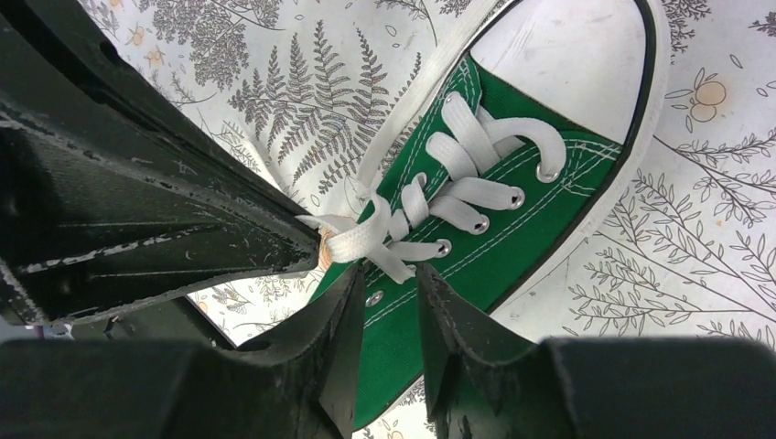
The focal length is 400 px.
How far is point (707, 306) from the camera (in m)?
0.165
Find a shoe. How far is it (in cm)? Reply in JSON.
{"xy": [502, 185], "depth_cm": 15.1}
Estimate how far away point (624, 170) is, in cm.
15.4
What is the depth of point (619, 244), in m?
0.178
